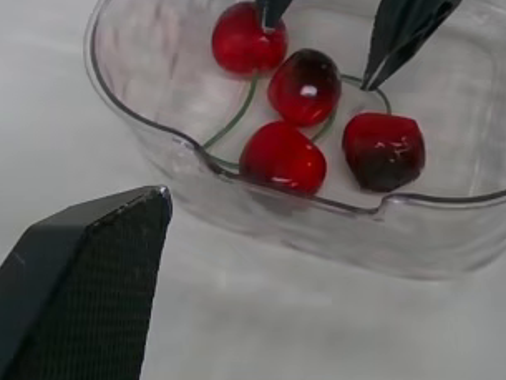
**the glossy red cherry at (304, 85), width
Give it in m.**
Roughly 0.028 m

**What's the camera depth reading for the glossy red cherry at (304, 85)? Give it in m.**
Roughly 0.246 m

